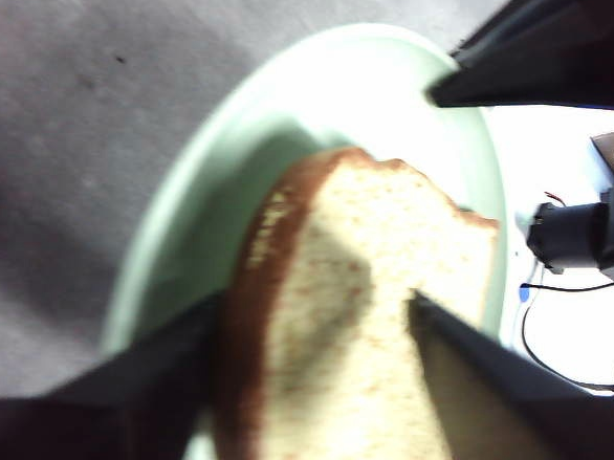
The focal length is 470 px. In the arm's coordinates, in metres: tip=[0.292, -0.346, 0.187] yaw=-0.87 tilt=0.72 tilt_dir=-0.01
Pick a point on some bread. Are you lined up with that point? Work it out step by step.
Bread: at (320, 375)
Spot straight below the gripper: (316, 305)
Offset right in the picture ~ -0.006 m
Offset up in the picture ~ -0.018 m
Picture right, in the arm's axes = (cos(yaw), sin(yaw)) = (cos(-0.87), sin(-0.87)) = (0.645, -0.764)
Picture up, in the arm's axes = (-sin(yaw), cos(yaw)) = (0.764, 0.645)
Move = offset right * picture right + offset up * picture up = -0.006 * (0.645, -0.764) + (-0.018) * (0.764, 0.645) = (-0.018, -0.007) m
Target = tip + move = (0.292, -0.346) + (-0.018, -0.007) = (0.274, -0.353) m
Distance to move = sqrt((-0.018)**2 + (-0.007)**2) = 0.019 m
Lined up (within 0.02 m)? 0.019 < 0.02, so yes
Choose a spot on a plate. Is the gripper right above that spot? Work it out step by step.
Plate: at (349, 85)
Spot straight below the gripper: (316, 305)
Offset right in the picture ~ 0.019 m
Offset up in the picture ~ 0.073 m
Picture right, in the arm's axes = (cos(yaw), sin(yaw)) = (cos(-0.87), sin(-0.87)) = (0.645, -0.764)
Picture up, in the arm's axes = (-sin(yaw), cos(yaw)) = (0.764, 0.645)
Move = offset right * picture right + offset up * picture up = 0.019 * (0.645, -0.764) + 0.073 * (0.764, 0.645) = (0.068, 0.033) m
Target = tip + move = (0.292, -0.346) + (0.068, 0.033) = (0.360, -0.313) m
Distance to move = sqrt(0.068**2 + 0.033**2) = 0.076 m
Lined up (within 0.02 m)? 0.076 >= 0.02, so no
